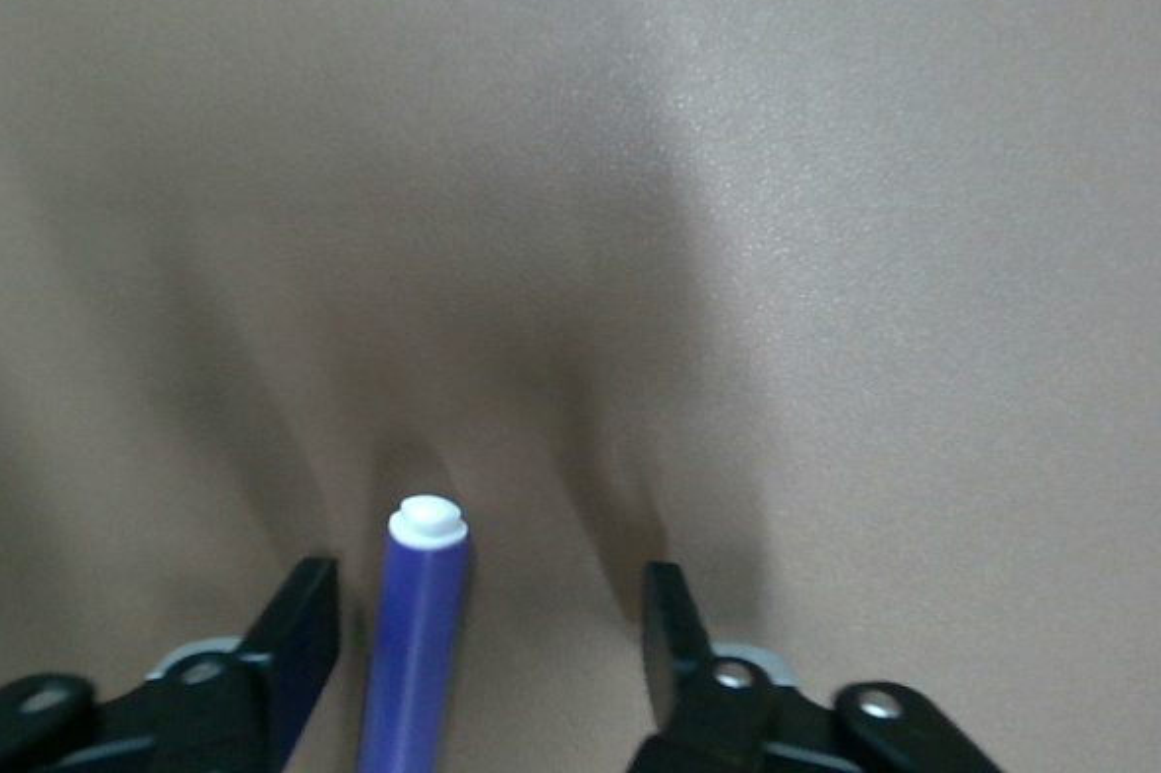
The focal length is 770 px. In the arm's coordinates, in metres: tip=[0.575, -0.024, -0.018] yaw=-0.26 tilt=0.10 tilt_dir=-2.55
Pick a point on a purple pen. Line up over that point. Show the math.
Purple pen: pixel (424, 565)
Spot straight below the gripper: (489, 597)
Gap right in the image ≈ -0.009 m
Gap up in the image ≈ 0.016 m
Image right, in the arm's axes = (cos(yaw), sin(yaw)) = (cos(-0.26), sin(-0.26)) = (0.966, -0.257)
Image up, in the arm's axes = (-sin(yaw), cos(yaw)) = (0.257, 0.966)
Move = gap right × image right + gap up × image up = -0.009 × (0.966, -0.257) + 0.016 × (0.257, 0.966) = (-0.005, 0.018) m
Target = tip + move = (0.575, -0.024) + (-0.005, 0.018) = (0.570, -0.006) m
Length of the move = √((-0.005)² + 0.018²) = 0.019 m
Lined up already (within 0.02 m)? 0.019 < 0.02, so yes
